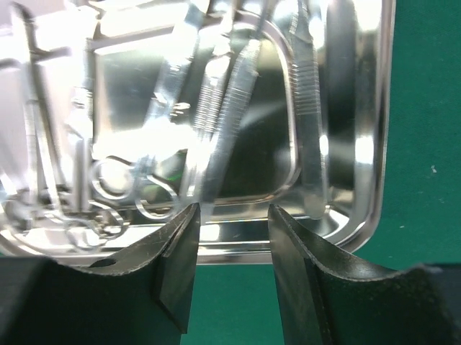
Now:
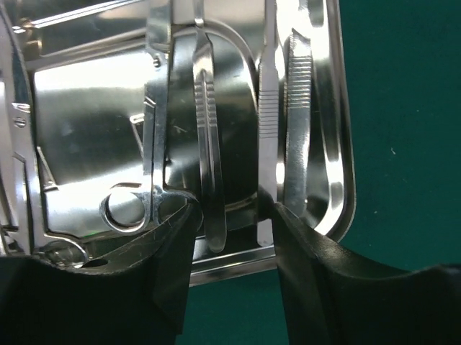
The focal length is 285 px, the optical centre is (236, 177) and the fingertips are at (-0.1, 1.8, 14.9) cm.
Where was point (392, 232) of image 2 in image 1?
[416, 249]
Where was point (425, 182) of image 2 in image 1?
out of view
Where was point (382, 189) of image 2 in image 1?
[412, 206]
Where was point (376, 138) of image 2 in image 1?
[416, 153]
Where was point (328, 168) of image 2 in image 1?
[356, 177]
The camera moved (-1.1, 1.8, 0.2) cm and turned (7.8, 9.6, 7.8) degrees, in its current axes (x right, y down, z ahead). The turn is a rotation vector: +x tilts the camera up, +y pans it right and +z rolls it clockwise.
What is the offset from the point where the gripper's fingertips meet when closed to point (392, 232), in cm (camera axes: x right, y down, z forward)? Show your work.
In image 1: (416, 249)
Lens distortion: small
Corrected for the turn = (416, 249) rotated by (-7.8, -9.6, -7.8) degrees = (370, 262)
Shift in y = 262 - 232 = 30 px
Pixels from centre = 262 - 177 = 85 px
Depth = (focal length * move down - pixels from centre * move ahead) / shift = (285 * 1.8 - 85 * 0.2) / 30 = (513 - 17) / 30 = 496 / 30 = 16.5 cm
Right of the camera ≈ 9.2 cm
Down from the camera ≈ 3.3 cm
From the fingertips = (right, down, depth) - fingertips = (9.2, 3.3, 16.5) - (-0.1, 1.8, 14.9) = (9.3, 1.5, 1.6) cm
Would closing now pinch that exact spot? no
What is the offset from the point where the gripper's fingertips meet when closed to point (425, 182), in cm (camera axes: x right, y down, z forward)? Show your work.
In image 1: out of view, so can't triangulate
Estimated depth ≈ 15.5 cm
Right of the camera ≈ 10.5 cm
Down from the camera ≈ 0.3 cm
From the fingertips = (right, down, depth) - fingertips = (10.5, 0.3, 15.5) - (-0.1, 1.8, 14.9) = (10.6, -1.5, 0.6) cm
Would closing now pinch that exact spot? no
